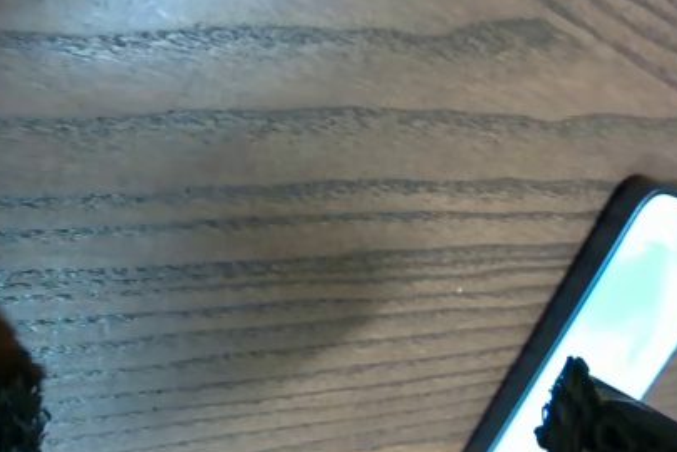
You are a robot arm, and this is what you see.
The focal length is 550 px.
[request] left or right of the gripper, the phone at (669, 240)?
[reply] Right!
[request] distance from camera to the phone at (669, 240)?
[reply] Looks like 15.9 cm.
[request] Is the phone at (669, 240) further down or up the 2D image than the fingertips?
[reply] The phone at (669, 240) is further up in the 2D image.
